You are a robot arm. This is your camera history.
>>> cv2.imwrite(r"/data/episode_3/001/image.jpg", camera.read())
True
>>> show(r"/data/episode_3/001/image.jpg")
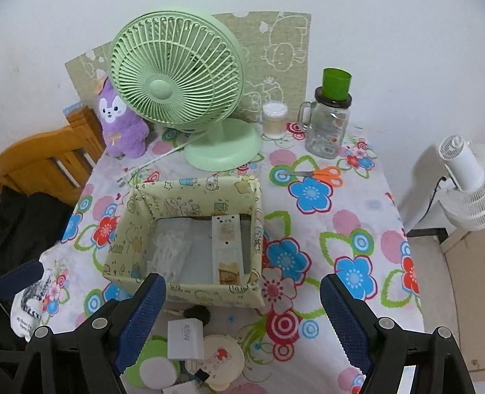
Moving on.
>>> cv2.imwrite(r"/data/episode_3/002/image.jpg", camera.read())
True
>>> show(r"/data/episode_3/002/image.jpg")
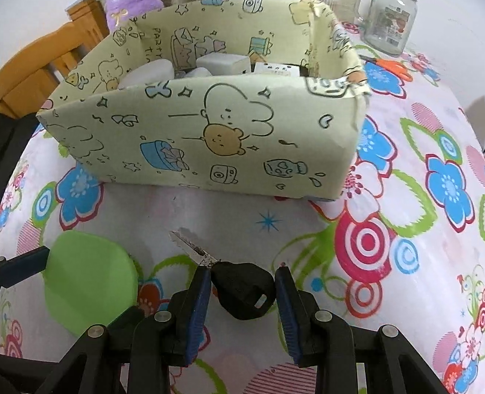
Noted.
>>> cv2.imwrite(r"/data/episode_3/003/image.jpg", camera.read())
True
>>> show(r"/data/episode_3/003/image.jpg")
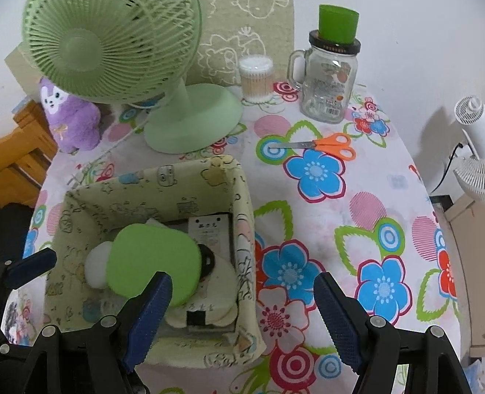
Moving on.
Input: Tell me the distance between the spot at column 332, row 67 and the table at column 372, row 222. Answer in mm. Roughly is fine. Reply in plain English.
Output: It comes to 207 millimeters.
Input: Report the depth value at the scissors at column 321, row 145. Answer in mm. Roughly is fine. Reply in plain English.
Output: It's roughly 308 millimeters from the lens.
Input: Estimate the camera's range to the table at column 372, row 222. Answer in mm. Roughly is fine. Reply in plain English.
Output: Approximately 241 millimeters.
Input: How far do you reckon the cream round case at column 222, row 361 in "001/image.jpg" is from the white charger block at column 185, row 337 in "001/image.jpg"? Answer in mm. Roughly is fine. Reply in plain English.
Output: Somewhere around 59 millimeters.
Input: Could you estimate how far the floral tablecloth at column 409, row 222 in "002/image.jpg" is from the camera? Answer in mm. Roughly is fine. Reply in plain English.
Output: Estimated at 143 millimeters.
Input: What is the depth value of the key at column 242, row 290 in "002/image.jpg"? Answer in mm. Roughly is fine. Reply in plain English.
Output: Its depth is about 109 millimeters.
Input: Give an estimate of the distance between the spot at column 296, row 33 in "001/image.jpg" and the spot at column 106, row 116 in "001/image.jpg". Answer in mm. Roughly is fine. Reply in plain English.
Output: Close to 453 millimeters.
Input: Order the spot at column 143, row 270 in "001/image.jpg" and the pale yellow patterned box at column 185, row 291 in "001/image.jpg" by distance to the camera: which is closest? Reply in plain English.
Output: Should be the pale yellow patterned box at column 185, row 291 in "001/image.jpg".
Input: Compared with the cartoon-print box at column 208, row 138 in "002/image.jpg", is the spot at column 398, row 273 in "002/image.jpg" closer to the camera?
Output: No
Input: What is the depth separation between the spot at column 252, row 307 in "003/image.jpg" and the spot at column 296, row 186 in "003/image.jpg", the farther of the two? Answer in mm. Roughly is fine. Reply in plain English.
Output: It's 152 millimeters farther away.
